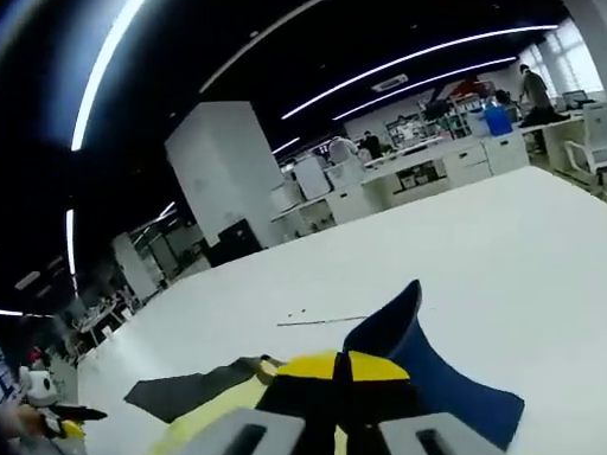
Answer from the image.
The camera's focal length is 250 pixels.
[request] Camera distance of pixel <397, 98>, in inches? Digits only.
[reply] 200
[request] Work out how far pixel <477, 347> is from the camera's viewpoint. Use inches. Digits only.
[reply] 8
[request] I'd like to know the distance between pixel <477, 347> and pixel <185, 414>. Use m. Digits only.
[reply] 0.46
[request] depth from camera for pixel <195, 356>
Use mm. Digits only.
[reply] 513
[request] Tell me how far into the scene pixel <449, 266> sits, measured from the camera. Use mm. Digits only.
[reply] 392
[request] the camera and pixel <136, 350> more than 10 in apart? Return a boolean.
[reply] True
